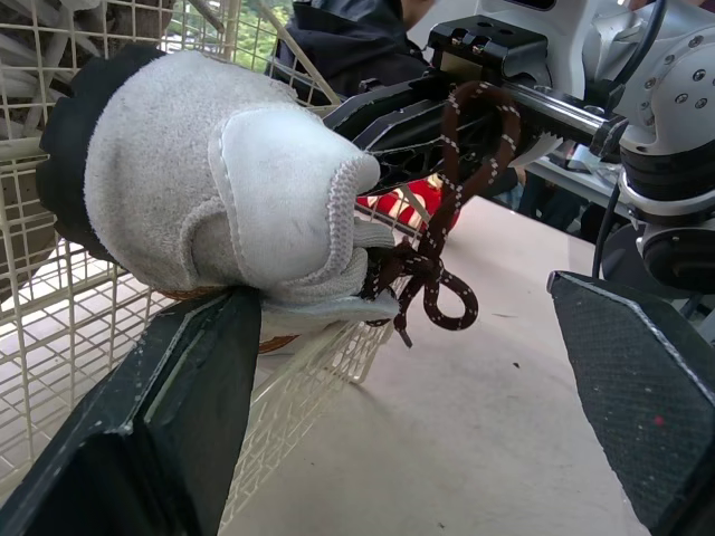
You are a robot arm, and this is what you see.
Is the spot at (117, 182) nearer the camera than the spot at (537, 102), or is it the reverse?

the spot at (117, 182)

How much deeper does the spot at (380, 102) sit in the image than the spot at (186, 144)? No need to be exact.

about 7 centimetres

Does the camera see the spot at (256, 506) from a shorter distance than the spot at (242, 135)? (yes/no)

no

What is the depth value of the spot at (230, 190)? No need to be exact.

about 8 centimetres

